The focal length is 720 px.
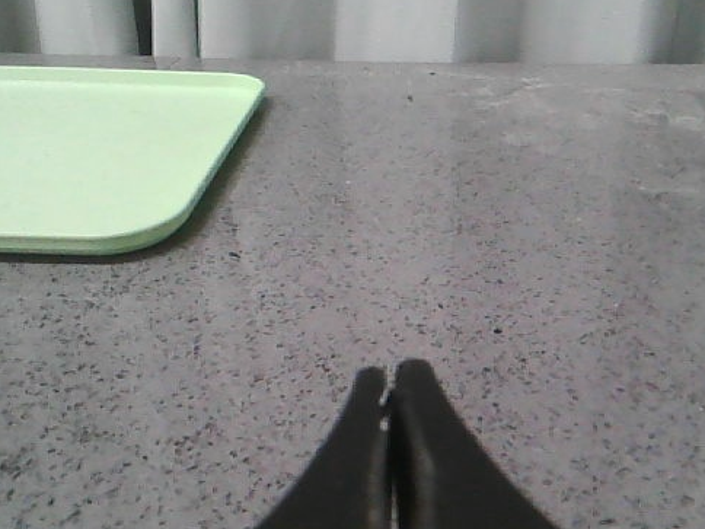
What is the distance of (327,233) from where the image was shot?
0.340 m

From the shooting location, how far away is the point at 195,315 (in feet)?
0.930

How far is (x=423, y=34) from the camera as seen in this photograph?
625mm

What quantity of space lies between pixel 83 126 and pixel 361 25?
27.3cm

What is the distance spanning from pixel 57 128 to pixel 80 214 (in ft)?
0.441

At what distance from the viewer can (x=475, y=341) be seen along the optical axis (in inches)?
10.47

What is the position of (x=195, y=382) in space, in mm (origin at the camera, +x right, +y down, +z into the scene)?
(-53, 40, 249)

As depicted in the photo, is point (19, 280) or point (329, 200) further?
point (329, 200)

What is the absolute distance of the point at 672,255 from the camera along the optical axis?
1.048 ft

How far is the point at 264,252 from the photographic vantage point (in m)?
0.325

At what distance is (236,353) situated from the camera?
262 millimetres

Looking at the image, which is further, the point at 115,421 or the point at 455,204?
the point at 455,204

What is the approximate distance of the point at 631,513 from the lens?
198 millimetres

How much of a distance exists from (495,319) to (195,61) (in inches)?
17.62

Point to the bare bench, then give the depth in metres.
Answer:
(580, 268), 0.310 metres

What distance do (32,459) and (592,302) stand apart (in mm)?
206

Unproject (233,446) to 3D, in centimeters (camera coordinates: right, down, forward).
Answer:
(-3.5, 5.4, 22.2)

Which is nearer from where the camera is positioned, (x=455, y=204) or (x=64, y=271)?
(x=64, y=271)
